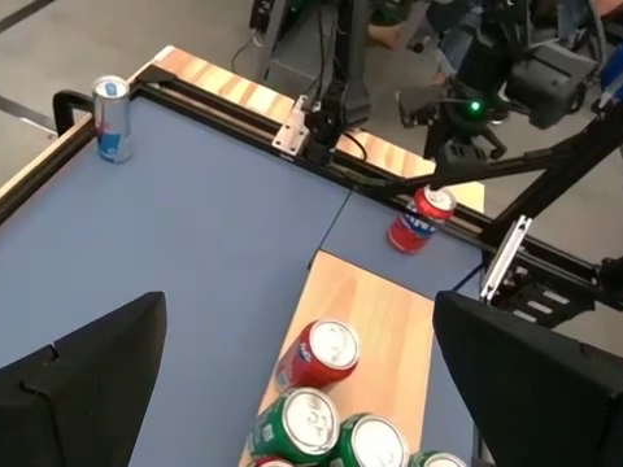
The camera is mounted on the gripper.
To get the green can seen at <371, 445> over to the slim blue can seen at <112, 118>, would it have to move closer to the camera or farther from the camera? Answer: farther
To bring the green can seen at <371, 445> to the slim blue can seen at <112, 118>, should the robot move it toward the left or the right side of the image? Answer: left
Within the camera frame, is the green can seen at <371, 445> situated up or down from the red can seen at <317, 363>? Answer: down
How far should the slim blue can seen at <112, 118> move left/right, up/down and forward/back, in the camera's frame, to reach where the red can seen at <317, 363> is? I need it in centimeters. Answer: right 28.6, down 30.8, back 24.1
The slim blue can seen at <112, 118> narrower than 7 cm? Answer yes or no. Answer: yes
